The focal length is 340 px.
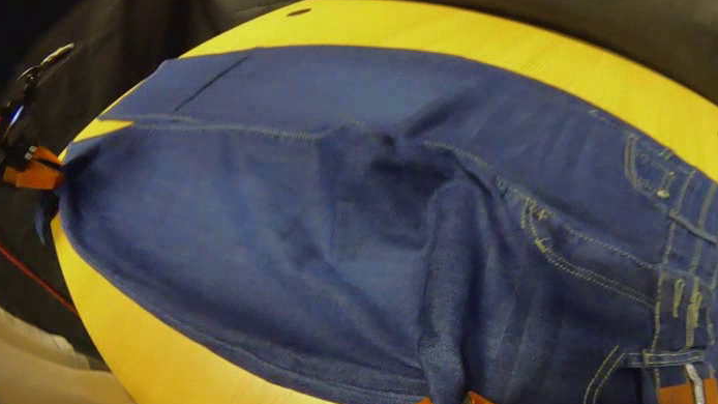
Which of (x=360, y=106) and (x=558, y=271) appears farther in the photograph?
(x=360, y=106)

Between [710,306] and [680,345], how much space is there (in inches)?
1.91

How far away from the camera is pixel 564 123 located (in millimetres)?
241

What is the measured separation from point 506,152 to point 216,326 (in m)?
0.241

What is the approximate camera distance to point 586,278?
156 mm

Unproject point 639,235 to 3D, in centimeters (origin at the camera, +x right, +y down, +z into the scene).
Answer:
(18.4, 1.8, 16.5)

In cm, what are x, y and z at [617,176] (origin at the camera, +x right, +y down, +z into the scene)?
(19.0, -3.1, 19.9)

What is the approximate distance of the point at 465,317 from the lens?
0.494 ft

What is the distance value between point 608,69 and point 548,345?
15.83 inches

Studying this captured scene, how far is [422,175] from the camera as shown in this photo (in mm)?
222

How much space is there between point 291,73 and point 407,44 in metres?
0.147

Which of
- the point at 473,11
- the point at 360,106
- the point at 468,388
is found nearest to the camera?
the point at 468,388

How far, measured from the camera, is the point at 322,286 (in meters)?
0.189

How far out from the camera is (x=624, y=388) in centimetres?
10.7

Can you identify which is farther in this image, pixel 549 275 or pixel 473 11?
pixel 473 11

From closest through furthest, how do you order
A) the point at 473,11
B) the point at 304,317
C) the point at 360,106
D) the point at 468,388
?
the point at 468,388 < the point at 304,317 < the point at 360,106 < the point at 473,11

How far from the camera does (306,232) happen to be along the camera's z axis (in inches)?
8.46

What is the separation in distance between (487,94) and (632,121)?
0.157 m

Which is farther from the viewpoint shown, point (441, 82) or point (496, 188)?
point (441, 82)

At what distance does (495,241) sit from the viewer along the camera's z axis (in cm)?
18.0

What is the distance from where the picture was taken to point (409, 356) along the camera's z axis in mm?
150

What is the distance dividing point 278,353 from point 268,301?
0.036 m

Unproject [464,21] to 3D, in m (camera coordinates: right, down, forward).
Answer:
(0.128, -0.316, 0.423)
